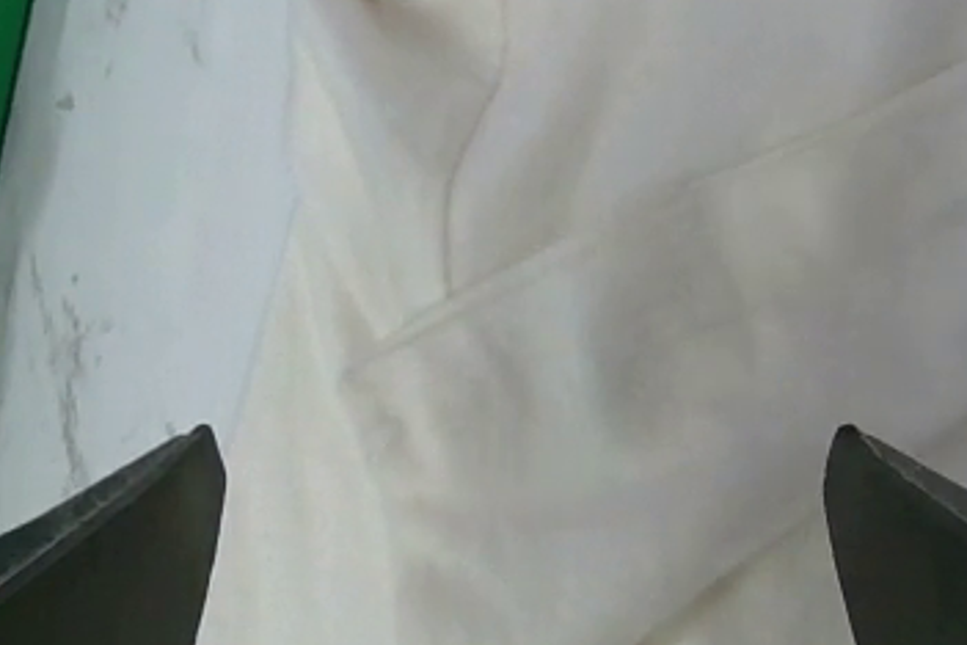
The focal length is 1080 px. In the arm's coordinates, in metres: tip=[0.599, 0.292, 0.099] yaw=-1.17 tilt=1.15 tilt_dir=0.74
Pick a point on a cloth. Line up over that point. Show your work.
Cloth: pixel (800, 28)
Spot straight below the gripper: (725, 472)
Offset right in the picture ~ 0.021 m
Offset up in the picture ~ 0.079 m
Picture right, in the arm's axes = (cos(yaw), sin(yaw)) = (cos(-1.17), sin(-1.17)) = (0.390, -0.921)
Picture up, in the arm's axes = (-sin(yaw), cos(yaw)) = (0.921, 0.390)
Move = offset right * picture right + offset up * picture up = 0.021 * (0.390, -0.921) + 0.079 * (0.921, 0.390) = (0.081, 0.011) m
Goal = tip + move = (0.599, 0.292) + (0.081, 0.011) = (0.680, 0.303) m
Length of the move = sqrt(0.081**2 + 0.011**2) = 0.082 m
Lined up already (within 0.02 m)? 0.082 >= 0.02, so no
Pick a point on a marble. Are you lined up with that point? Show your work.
Marble: pixel (144, 199)
Spot straight below the gripper: (725, 472)
Offset right in the picture ~ -0.195 m
Offset up in the picture ~ 0.087 m
Picture right, in the arm's axes = (cos(yaw), sin(yaw)) = (cos(-1.17), sin(-1.17)) = (0.390, -0.921)
Picture up, in the arm's axes = (-sin(yaw), cos(yaw)) = (0.921, 0.390)
Move = offset right * picture right + offset up * picture up = -0.195 * (0.390, -0.921) + 0.087 * (0.921, 0.390) = (0.004, 0.214) m
Goal = tip + move = (0.599, 0.292) + (0.004, 0.214) = (0.603, 0.506) m
Length of the move = sqrt(0.004**2 + 0.214**2) = 0.214 m
Lined up (within 0.02 m)? 0.214 >= 0.02, so no
